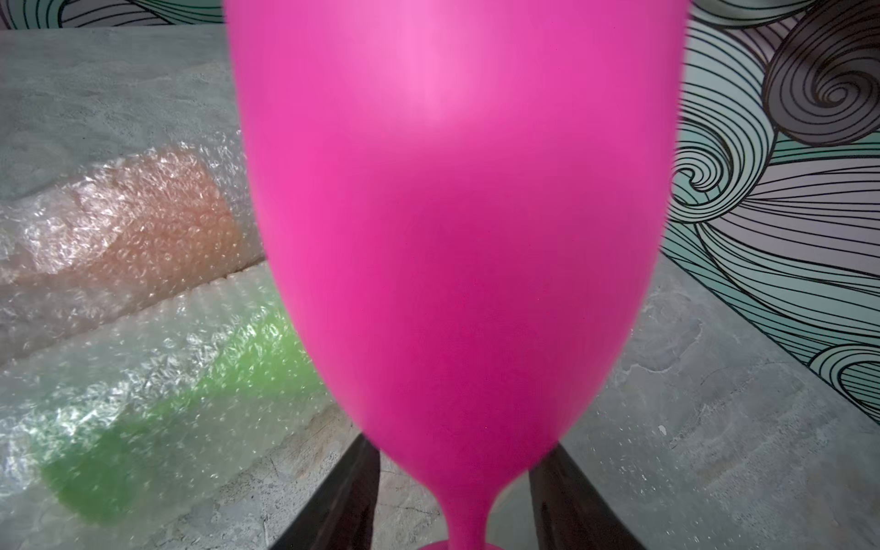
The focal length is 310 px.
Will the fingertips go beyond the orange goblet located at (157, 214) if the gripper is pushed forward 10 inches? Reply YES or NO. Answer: YES
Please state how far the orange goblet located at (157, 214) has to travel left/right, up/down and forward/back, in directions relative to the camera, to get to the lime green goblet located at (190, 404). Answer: Right by 2.5 inches, then down by 3.7 inches, then back by 1.9 inches
